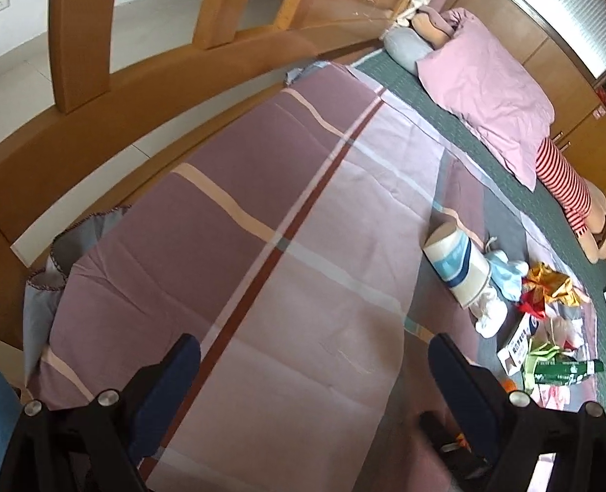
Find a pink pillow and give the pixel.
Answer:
(487,87)

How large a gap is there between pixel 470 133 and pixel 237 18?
68.7 centimetres

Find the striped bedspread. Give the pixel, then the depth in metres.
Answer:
(276, 214), 0.287 metres

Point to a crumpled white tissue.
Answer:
[490, 317]

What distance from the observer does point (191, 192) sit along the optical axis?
0.811 feet

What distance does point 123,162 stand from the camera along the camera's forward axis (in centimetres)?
24.3

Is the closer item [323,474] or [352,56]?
[323,474]

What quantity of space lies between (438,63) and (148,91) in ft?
2.358

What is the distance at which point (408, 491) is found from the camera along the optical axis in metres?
0.196

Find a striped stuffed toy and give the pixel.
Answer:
[570, 185]

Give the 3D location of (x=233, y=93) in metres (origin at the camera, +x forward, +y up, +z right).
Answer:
(0.333, 0.189, -0.088)

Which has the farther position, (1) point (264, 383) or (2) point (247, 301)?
(2) point (247, 301)

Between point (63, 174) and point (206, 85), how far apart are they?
16.8 cm

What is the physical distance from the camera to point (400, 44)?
68.1cm

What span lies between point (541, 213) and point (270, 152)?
809 millimetres

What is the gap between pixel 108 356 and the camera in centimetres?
16.8

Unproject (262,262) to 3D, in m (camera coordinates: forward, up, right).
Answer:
(0.257, -0.014, -0.035)

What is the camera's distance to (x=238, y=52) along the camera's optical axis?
0.875ft

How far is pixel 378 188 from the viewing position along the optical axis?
372mm

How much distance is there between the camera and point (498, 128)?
63.4cm

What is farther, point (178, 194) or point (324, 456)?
point (178, 194)

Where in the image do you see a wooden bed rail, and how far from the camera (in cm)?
(80, 102), 14.1 cm

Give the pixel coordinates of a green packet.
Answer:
[566,371]
